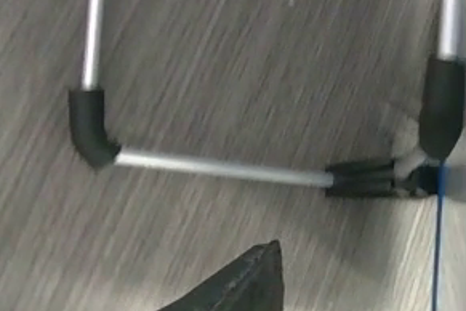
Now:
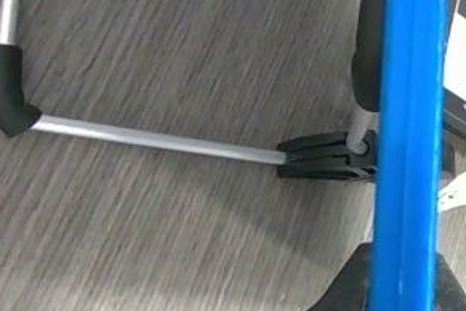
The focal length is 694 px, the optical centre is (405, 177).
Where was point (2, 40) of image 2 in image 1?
[86, 85]
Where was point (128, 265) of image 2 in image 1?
[194, 280]
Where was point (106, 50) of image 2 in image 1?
[173, 87]
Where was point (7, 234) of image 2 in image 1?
[90, 256]
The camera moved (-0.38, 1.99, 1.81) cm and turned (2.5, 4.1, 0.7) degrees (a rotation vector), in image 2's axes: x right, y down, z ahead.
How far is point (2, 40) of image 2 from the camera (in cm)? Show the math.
Same point in image 1: (86, 85)
Lens distortion: too large to triangulate
Estimated depth ~ 19.5 cm
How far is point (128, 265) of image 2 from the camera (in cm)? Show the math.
Same point in image 1: (194, 280)
Lens distortion: small
Corrected for the turn = (194, 280) rotated by (-2.5, -4.1, -0.7) degrees = (138, 317)
Parallax in y = 317 - 265 = 52 px
Pixels from centre = 317 - 177 = 140 px
Depth = (focal length * move down - pixels from centre * move ahead) / parallax = (694 * 1.99 - 140 * 1.81) / 52 = (1381.06 - 253.4) / 52 = 1127.66 / 52 = 21.7 cm
